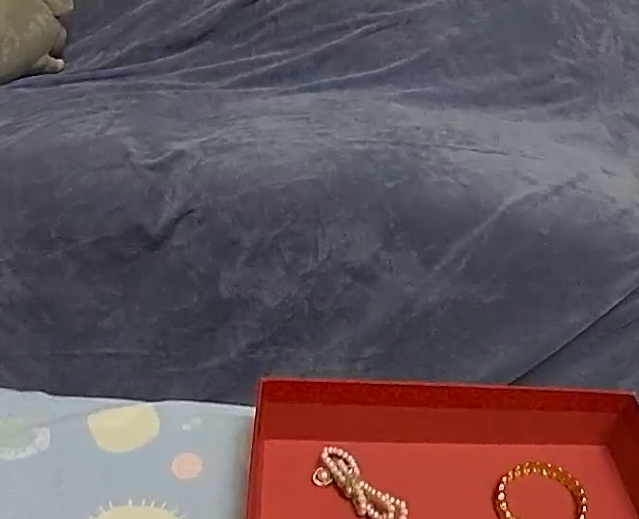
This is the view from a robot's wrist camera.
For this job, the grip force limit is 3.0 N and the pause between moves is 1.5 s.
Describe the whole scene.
A large piece of furniture draped in soft, dark grey-blue fabric fills most of the view. In front of it is a light blue cloth with pale yellow and pink shapes, next to an open box with a strand of small beads and a golden beaded ring-shaped piece inside. Part of a beige object shows in the top left corner.

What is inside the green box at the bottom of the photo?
The box is red; it holds beaded jewelry.

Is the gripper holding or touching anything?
No gripper is visible in the photo, and nothing is seen being held or touched.

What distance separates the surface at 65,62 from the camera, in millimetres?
The depth is 1129 millimeters.

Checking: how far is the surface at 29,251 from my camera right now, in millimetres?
781 millimeters.

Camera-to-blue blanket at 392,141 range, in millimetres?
826 millimeters.

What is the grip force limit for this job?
The grip force limit is 3.0 N.

